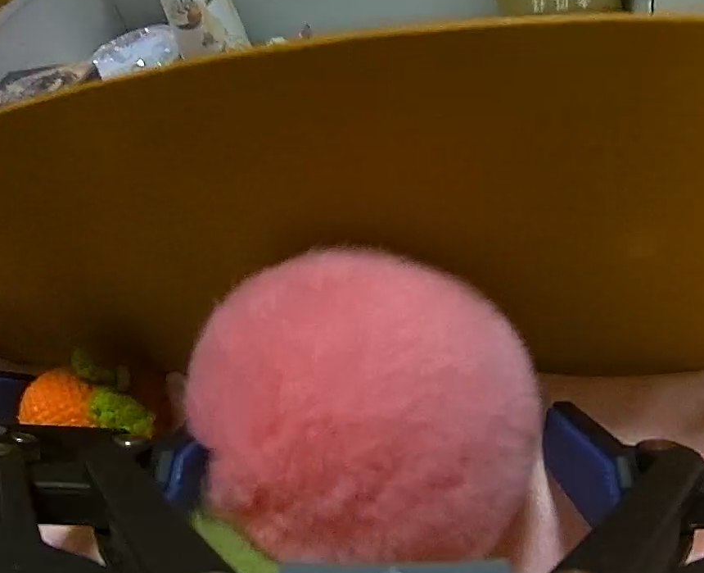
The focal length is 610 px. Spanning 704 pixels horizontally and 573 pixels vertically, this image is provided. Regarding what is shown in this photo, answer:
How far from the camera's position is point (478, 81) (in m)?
0.10

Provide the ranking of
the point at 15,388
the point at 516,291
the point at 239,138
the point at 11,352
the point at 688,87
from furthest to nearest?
the point at 11,352, the point at 15,388, the point at 516,291, the point at 239,138, the point at 688,87

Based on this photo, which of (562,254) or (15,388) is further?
(15,388)

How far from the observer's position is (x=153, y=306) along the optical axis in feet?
0.60

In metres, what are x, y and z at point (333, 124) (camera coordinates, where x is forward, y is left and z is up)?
(0.118, 0.004, 0.032)

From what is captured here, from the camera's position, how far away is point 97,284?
0.18m

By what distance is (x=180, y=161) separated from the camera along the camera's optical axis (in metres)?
0.13

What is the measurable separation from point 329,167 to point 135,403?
114 millimetres

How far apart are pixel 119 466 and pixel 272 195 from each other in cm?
7.0

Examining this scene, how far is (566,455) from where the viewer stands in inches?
4.38

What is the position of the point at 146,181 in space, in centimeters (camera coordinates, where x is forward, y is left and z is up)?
(13.9, 4.9, 2.4)

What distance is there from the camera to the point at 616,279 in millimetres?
139

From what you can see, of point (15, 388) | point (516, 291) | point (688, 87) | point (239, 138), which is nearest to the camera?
point (688, 87)

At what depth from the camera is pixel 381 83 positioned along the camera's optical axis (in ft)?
0.36

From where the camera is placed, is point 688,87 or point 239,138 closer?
point 688,87

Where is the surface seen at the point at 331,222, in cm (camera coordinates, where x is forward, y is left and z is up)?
(14.0, 0.5, 1.5)

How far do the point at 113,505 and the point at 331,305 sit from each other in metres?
0.06

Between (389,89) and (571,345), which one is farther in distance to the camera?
(571,345)

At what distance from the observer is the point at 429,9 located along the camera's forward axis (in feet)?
1.01

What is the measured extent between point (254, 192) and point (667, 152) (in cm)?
8.9

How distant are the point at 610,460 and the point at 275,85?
0.304ft

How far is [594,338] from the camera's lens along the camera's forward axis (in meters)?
0.16

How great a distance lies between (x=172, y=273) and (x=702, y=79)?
14.0 centimetres
